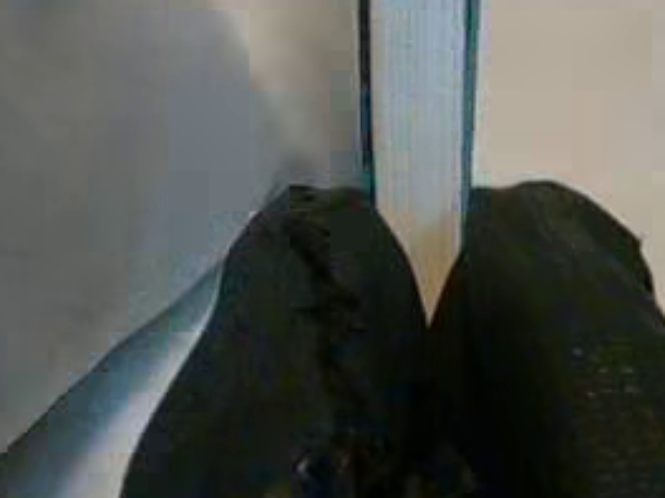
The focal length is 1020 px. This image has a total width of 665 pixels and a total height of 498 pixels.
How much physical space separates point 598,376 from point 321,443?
18 mm

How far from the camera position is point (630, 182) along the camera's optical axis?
1.272 ft

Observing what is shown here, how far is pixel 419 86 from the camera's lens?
86mm

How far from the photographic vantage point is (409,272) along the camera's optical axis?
0.278 feet

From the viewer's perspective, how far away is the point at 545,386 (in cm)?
6.8

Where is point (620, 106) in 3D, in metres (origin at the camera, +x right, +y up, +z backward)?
(0.119, 0.059, -0.420)

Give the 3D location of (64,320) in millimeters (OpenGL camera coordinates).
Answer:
(-70, -18, -270)

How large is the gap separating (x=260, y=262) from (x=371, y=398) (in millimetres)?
18

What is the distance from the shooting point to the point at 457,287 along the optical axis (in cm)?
8.4

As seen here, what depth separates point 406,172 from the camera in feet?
0.288

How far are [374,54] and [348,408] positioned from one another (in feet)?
0.112

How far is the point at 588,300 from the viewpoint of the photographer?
7.3cm

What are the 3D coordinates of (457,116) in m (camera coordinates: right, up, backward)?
(0.011, 0.011, -0.087)

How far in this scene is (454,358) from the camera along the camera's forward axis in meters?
0.083

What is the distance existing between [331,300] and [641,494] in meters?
0.025

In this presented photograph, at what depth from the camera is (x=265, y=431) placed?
6.6 centimetres

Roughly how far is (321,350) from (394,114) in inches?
0.99
